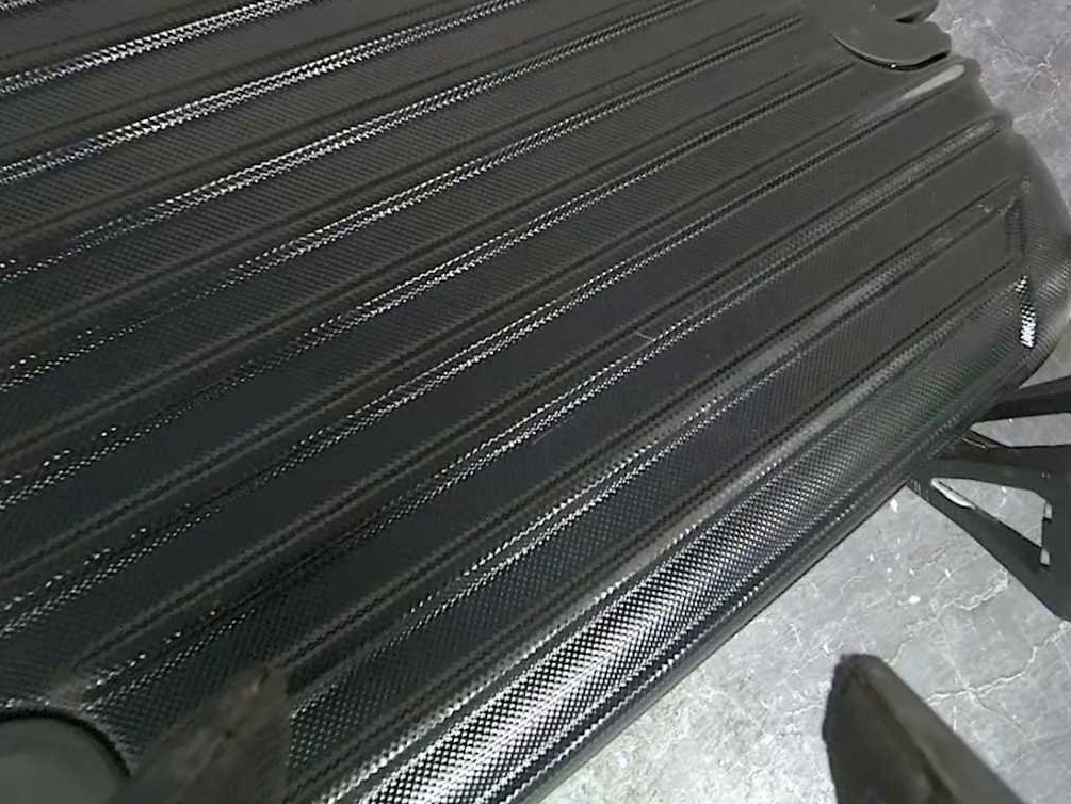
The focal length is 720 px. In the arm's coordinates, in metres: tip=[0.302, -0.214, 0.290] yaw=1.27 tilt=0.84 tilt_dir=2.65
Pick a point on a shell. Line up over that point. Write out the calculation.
Shell: at (314, 191)
Going straight down, the gripper lands at: (501, 675)
Error right in the picture ≈ -0.047 m
Error up in the picture ≈ 0.098 m
Picture right, in the arm's axes = (cos(yaw), sin(yaw)) = (cos(1.27), sin(1.27)) = (0.296, 0.955)
Picture up, in the arm's axes = (-sin(yaw), cos(yaw)) = (-0.955, 0.296)
Move = error right × picture right + error up × picture up = -0.047 × (0.296, 0.955) + 0.098 × (-0.955, 0.296) = (-0.108, -0.016) m
Target = tip + move = (0.302, -0.214) + (-0.108, -0.016) = (0.194, -0.230) m
Length of the move = √((-0.108)² + (-0.016)²) = 0.109 m
Lined up to begin with (within 0.02 m)? 0.109 ≥ 0.02, so no
